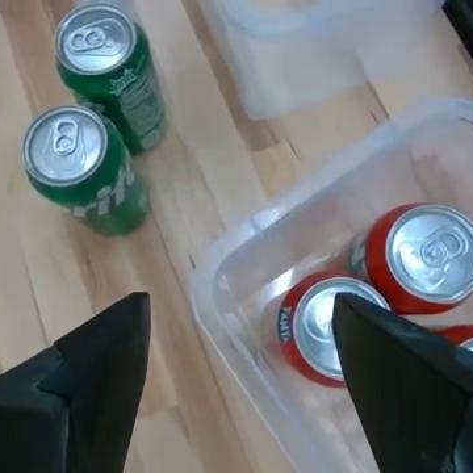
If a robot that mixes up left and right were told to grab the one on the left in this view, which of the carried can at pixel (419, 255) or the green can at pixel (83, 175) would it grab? The carried can
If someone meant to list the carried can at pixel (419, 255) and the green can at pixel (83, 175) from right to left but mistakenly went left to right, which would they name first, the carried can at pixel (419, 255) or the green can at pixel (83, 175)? The green can
